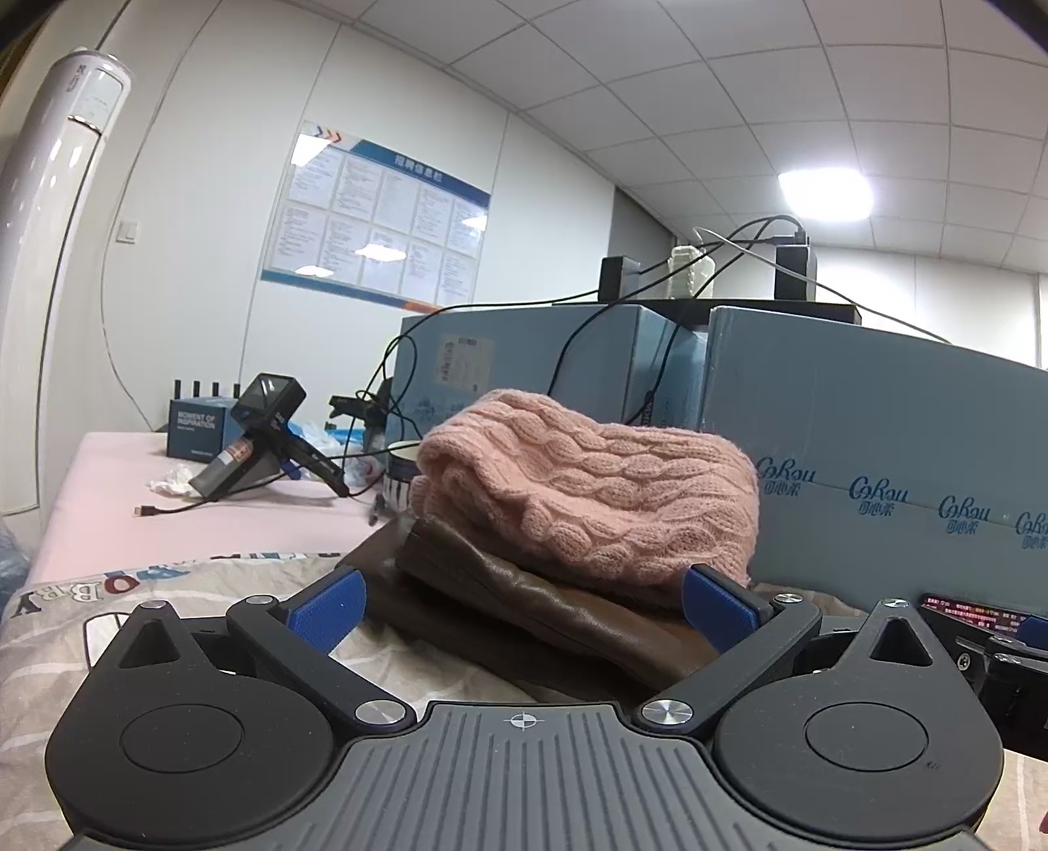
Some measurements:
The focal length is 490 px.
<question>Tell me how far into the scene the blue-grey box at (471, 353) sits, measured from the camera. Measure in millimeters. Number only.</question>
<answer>664</answer>
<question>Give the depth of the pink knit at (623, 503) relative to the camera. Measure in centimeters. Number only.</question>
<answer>31.3</answer>
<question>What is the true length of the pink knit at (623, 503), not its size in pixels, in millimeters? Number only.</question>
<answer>217</answer>
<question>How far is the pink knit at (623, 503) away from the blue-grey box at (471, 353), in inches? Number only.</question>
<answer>16.3</answer>
